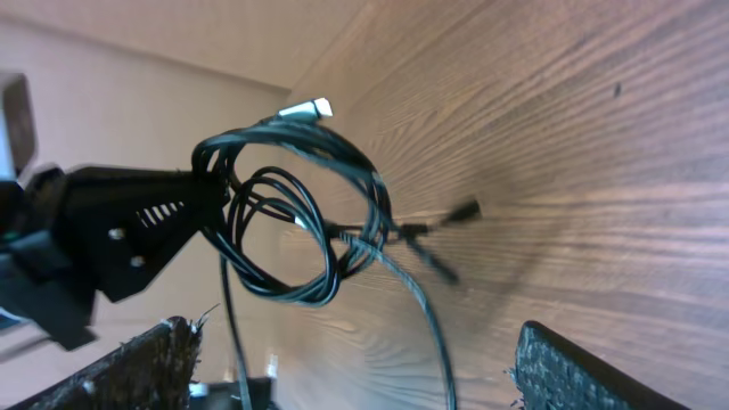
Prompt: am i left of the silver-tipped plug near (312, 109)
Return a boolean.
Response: False

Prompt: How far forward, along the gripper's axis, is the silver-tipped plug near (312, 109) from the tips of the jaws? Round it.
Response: About 5 inches.

